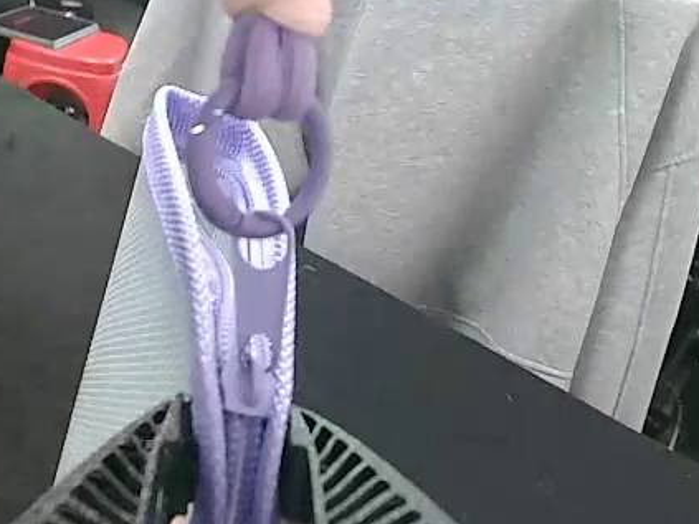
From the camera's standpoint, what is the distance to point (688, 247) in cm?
61.1

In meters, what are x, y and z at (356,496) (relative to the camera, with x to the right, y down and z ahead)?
(0.001, 0.035, 0.112)

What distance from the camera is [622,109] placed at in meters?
0.59

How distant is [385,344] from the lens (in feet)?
1.54

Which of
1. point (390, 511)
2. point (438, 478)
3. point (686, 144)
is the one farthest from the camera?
point (686, 144)

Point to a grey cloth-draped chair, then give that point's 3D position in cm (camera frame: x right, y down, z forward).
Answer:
(493, 152), at (11.7, -8.9, 63.3)

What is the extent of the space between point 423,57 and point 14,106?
0.33 metres

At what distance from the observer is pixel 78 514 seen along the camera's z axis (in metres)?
0.10

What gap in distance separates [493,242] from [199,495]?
21.11 inches

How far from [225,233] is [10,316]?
0.979 ft

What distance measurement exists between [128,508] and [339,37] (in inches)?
22.68

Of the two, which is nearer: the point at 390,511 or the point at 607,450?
the point at 390,511

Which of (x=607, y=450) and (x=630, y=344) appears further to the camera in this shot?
(x=630, y=344)

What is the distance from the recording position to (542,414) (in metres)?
0.46

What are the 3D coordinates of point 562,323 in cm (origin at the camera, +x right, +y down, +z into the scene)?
(17.4, 5.1, 63.1)

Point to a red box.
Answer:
(71, 70)

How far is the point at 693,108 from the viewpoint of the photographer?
1.923ft

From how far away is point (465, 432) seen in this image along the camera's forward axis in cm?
42.5

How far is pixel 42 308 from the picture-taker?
40.4 centimetres

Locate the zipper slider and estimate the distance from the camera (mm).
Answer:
[256, 326], 139 mm
